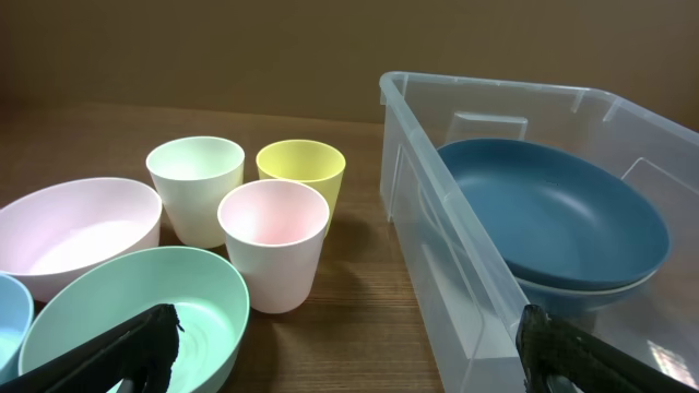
**Question:** What is the separation between the fingertips and the light blue bowl at pixel (18, 290) (inches)? A rough figure will do. Say it as you would aloud.
**Answer:** ten inches

**Question:** Would you say the yellow cup is left or right of the gripper?
**Answer:** left

**Question:** Distance from the end of the fingers to the green bowl at pixel (180, 276), please. Report lengths in inches. A rough figure will do. Say it as you would aloud.
**Answer:** eight inches

**Question:** By how much should the gripper move forward to bring its tips level with the yellow cup (inches)? A rough figure will do. Say it as you would aloud.
**Answer:** ten inches

